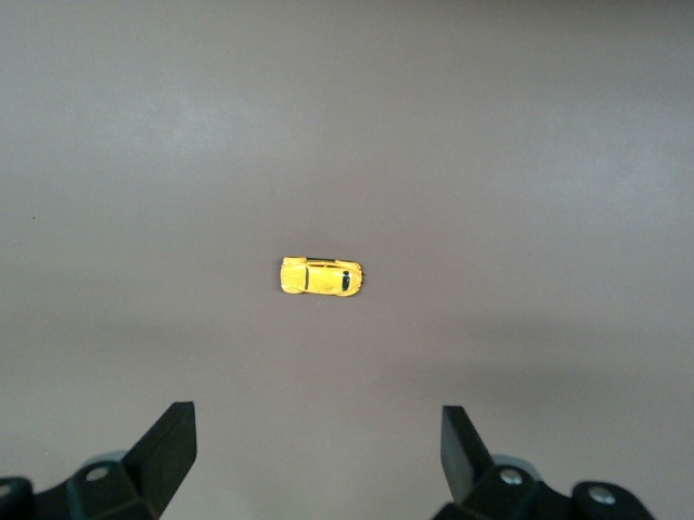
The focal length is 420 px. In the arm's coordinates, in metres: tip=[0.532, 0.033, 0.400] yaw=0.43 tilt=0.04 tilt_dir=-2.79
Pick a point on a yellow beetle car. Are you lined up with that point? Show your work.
Yellow beetle car: at (301, 275)
Spot straight below the gripper: (350, 275)
Offset right in the picture ≈ -0.062 m
Offset up in the picture ≈ 0.000 m
Picture right, in the arm's axes = (cos(yaw), sin(yaw)) = (cos(0.43), sin(0.43)) = (0.909, 0.417)
Picture up, in the arm's axes = (-sin(yaw), cos(yaw)) = (-0.417, 0.909)
Move = offset right × picture right + offset up × picture up = -0.062 × (0.909, 0.417) + 0.000 × (-0.417, 0.909) = (-0.056, -0.026) m
Goal = tip + move = (0.532, 0.033) + (-0.056, -0.026) = (0.476, 0.007) m
Length of the move = √((-0.056)² + (-0.026)²) = 0.062 m
Lined up (within 0.02 m)? 0.062 ≥ 0.02, so no
